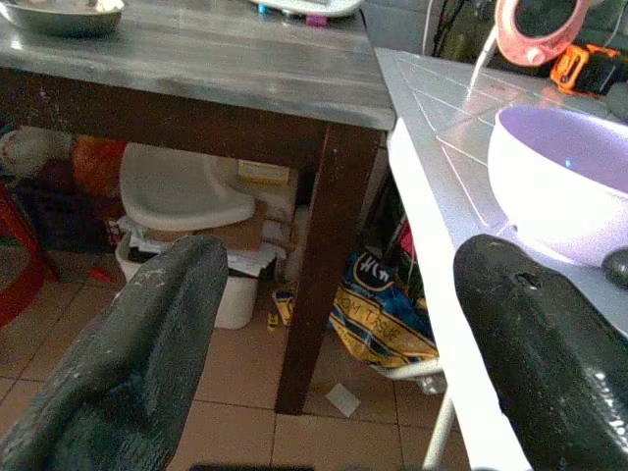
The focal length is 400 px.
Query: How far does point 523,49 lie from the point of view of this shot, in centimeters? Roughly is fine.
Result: Depth: 65 centimetres.
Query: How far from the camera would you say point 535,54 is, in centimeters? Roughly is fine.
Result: Around 65 centimetres.
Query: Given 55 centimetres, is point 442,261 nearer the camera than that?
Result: Yes
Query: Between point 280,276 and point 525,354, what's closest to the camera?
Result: I'd say point 525,354.
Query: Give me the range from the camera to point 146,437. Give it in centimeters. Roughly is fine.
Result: Estimated at 6 centimetres.
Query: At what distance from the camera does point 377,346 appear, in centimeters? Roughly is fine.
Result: Maybe 82 centimetres.
